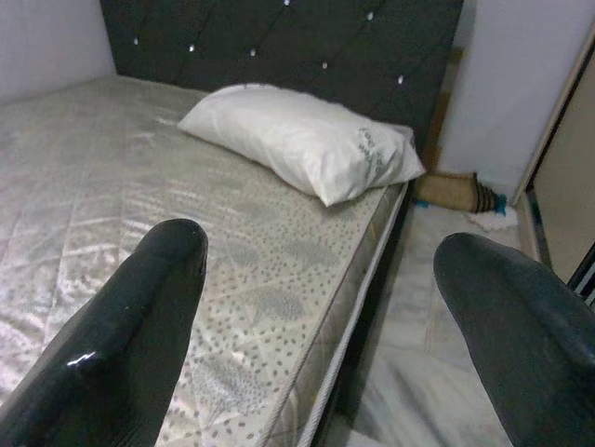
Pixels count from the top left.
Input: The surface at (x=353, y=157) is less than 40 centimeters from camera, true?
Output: no
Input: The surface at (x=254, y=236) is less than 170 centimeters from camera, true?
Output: yes
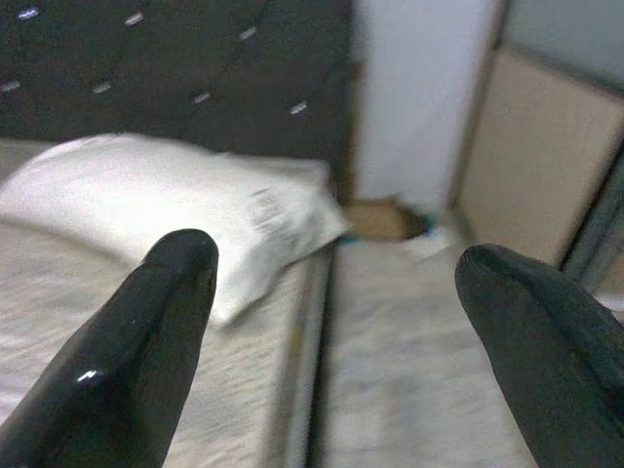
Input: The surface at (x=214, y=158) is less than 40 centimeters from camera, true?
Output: no
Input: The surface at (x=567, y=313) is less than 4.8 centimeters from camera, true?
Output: no
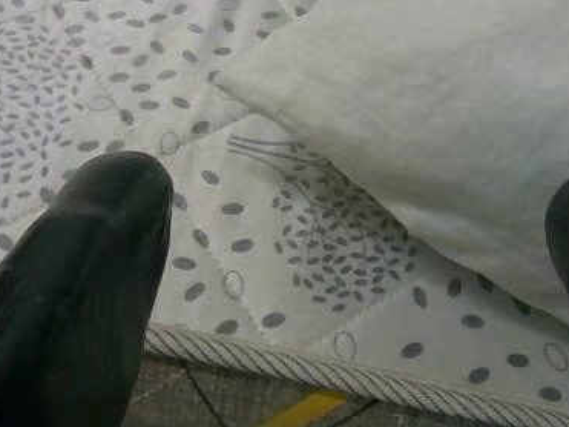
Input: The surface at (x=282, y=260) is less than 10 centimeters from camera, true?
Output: no
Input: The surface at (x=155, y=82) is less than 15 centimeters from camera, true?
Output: no
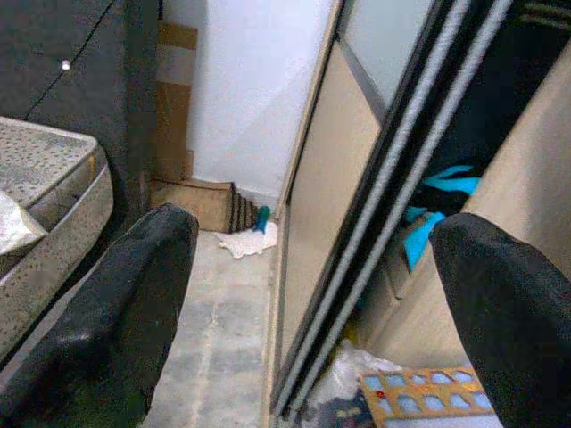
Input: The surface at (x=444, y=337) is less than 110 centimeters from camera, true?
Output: yes
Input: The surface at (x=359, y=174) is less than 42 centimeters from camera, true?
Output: no
